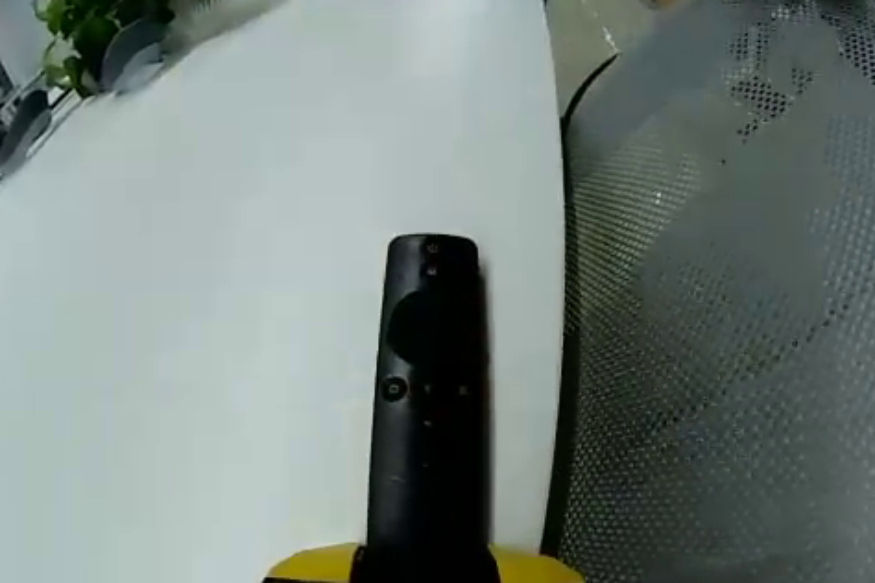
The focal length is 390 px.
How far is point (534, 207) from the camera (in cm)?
18.0
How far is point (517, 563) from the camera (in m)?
0.09
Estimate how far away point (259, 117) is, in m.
0.22
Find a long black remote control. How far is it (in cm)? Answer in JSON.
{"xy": [421, 565], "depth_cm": 10.2}
